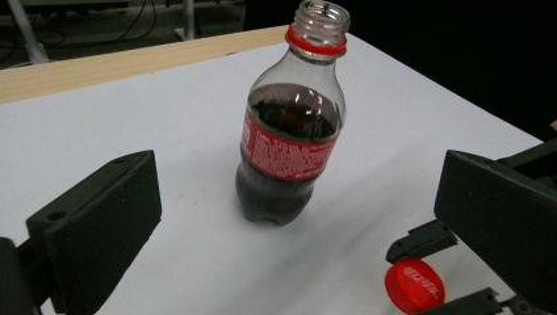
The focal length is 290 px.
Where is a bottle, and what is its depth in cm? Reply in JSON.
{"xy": [294, 108], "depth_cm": 15.5}
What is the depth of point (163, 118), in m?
0.290
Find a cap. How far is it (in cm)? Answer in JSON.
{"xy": [414, 286], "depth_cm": 15.5}
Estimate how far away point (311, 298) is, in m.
0.197
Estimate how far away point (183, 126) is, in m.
0.288
